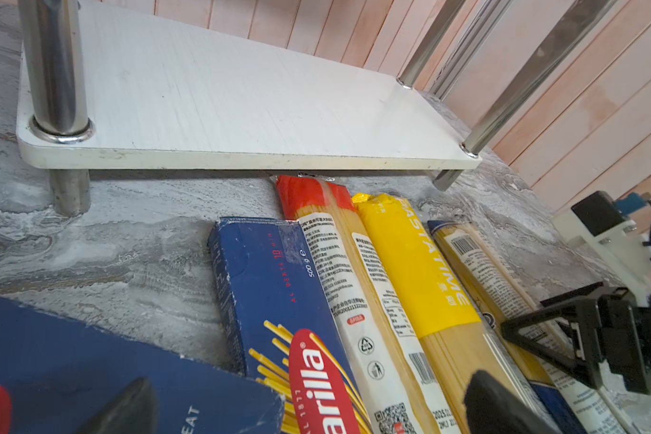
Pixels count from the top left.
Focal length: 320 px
Tell me whether the rigatoni box @ x=61, y=384 is left or right of the end effector.
Answer:
Left
camera to the rigatoni box @ x=61, y=384 distance pls
Answer:
Approximately 4.4 inches
